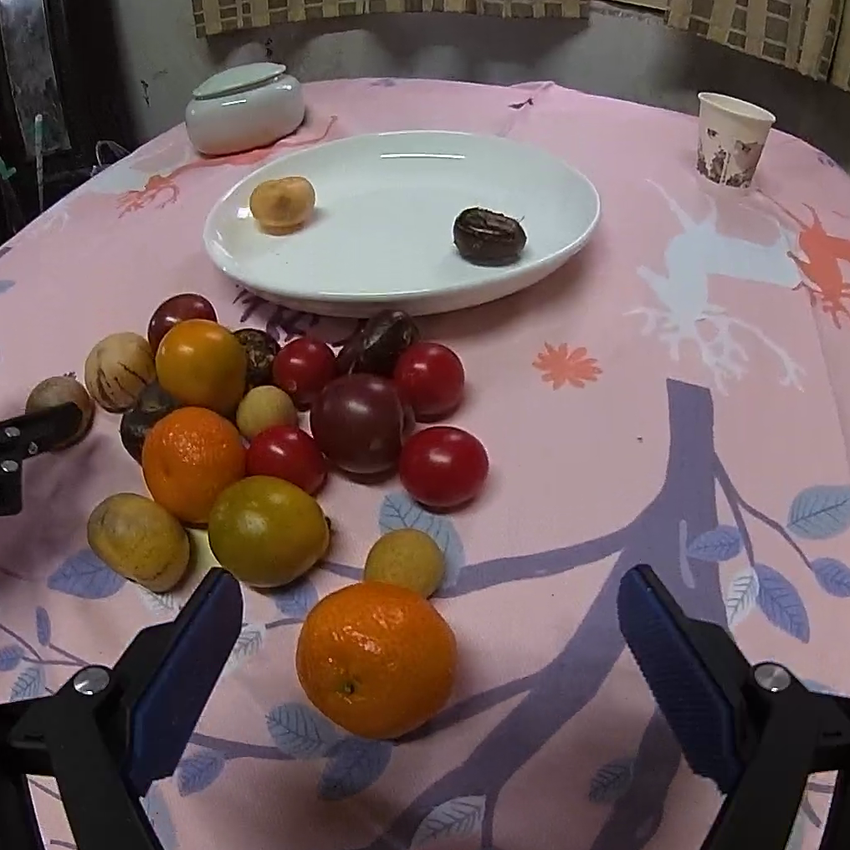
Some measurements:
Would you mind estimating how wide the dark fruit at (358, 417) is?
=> roughly 0.036 meters
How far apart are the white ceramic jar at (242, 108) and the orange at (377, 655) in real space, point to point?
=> roughly 0.539 meters
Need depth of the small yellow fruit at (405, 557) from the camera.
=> roughly 0.162 meters
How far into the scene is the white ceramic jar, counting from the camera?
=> roughly 0.435 meters
